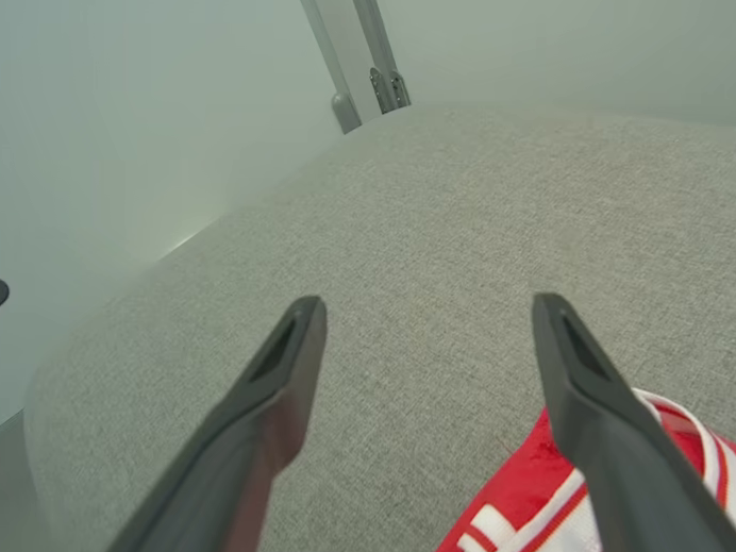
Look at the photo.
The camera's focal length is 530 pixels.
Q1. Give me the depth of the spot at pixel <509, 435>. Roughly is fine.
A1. Depth: 22 centimeters.

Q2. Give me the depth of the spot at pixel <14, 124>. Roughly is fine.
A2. Depth: 69 centimeters.

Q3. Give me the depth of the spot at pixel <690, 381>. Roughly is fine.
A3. Depth: 20 centimeters.

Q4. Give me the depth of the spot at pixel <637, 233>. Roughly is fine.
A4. Depth: 29 centimeters.

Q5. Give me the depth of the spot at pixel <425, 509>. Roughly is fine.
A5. Depth: 22 centimeters.

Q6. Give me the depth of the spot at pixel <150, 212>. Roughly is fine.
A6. Depth: 82 centimeters.

